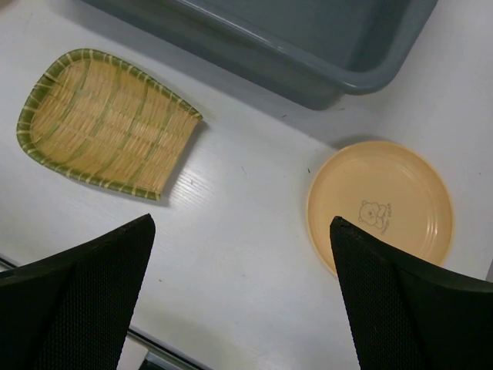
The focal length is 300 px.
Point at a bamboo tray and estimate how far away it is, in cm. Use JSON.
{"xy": [100, 122], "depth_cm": 41.0}
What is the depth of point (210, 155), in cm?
41.8
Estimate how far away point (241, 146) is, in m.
0.42
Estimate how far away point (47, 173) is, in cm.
40.3
